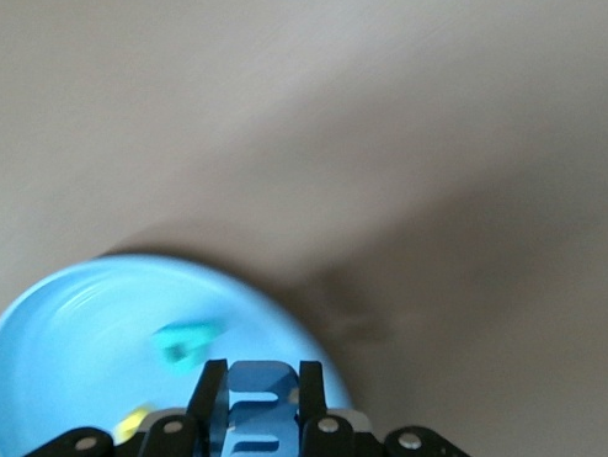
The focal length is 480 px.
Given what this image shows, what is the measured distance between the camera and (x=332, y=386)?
8.81 inches

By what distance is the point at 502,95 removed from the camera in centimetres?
19.5

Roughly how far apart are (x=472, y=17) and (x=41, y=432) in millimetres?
301

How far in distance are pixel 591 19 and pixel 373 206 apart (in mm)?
112

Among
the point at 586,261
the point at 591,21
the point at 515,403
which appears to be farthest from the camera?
the point at 515,403

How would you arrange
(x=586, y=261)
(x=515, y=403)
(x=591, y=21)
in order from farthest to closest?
(x=515, y=403) → (x=586, y=261) → (x=591, y=21)

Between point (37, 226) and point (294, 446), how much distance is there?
17.9 centimetres

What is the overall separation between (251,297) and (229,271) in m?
0.026

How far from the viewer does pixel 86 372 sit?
0.839 feet

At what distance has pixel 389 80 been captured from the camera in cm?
19.9

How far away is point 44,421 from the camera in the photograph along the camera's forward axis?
0.264 m

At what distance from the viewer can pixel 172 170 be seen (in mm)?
223

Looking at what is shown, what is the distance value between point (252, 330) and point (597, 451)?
17.7 centimetres

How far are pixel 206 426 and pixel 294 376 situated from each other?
0.034 meters

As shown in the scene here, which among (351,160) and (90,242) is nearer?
(351,160)

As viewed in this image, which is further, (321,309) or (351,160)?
(321,309)

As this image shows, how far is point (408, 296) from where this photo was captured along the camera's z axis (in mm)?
226

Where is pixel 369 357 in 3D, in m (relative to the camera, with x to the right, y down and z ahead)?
(0.032, 0.063, 0.238)

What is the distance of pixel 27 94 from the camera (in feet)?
0.725

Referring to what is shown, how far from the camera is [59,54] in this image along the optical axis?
0.699 feet

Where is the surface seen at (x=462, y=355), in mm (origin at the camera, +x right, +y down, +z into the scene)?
(75, 60, 232)

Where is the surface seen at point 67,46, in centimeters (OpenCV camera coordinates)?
(-10.9, -8.4, 21.1)

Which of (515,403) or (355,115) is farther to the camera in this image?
(515,403)
